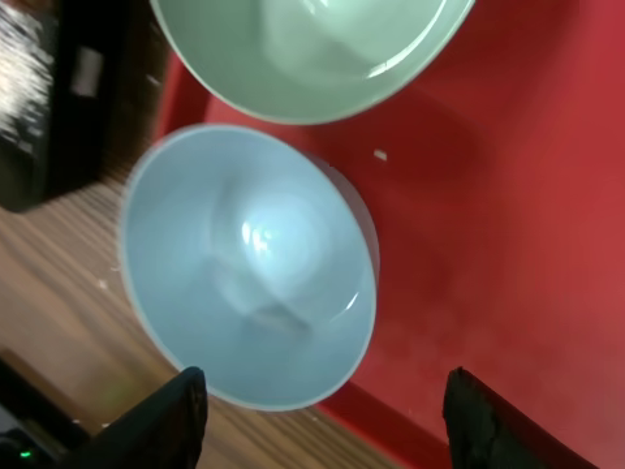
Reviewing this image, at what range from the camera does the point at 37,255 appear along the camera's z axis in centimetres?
30.4

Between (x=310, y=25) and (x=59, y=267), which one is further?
(x=59, y=267)

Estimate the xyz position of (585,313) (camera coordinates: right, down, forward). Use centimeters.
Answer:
(10.9, 3.2, 16.5)

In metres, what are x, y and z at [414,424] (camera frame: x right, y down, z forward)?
(0.052, 0.095, 0.211)

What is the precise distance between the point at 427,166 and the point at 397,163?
0.042 feet

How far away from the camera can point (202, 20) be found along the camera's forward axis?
0.540ft

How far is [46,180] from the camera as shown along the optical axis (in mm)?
227

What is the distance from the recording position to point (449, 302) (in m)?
0.187

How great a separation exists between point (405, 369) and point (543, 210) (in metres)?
0.098

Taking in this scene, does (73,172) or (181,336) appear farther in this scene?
(73,172)

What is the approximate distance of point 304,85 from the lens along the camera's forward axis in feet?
0.590

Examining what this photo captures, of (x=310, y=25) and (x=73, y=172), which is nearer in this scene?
(x=310, y=25)

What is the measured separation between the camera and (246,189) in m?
0.209

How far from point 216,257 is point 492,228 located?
0.449 ft

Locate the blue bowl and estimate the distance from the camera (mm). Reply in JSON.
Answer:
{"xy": [245, 262], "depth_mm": 225}

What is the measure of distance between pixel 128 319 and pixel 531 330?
0.240 metres

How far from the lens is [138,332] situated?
0.921ft

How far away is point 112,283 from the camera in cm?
27.8
